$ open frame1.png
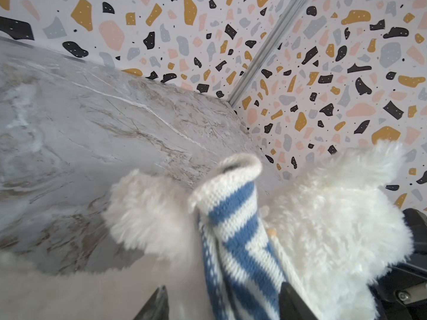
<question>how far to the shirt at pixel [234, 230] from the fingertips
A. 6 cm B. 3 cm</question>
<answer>B. 3 cm</answer>
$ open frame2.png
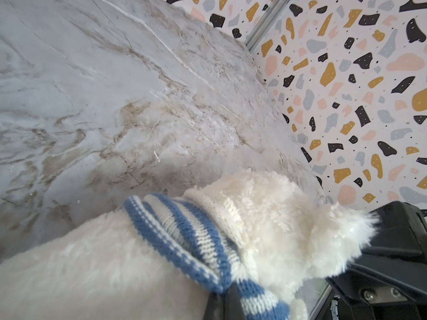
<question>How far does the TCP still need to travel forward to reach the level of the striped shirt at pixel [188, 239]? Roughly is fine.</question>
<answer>1 cm</answer>
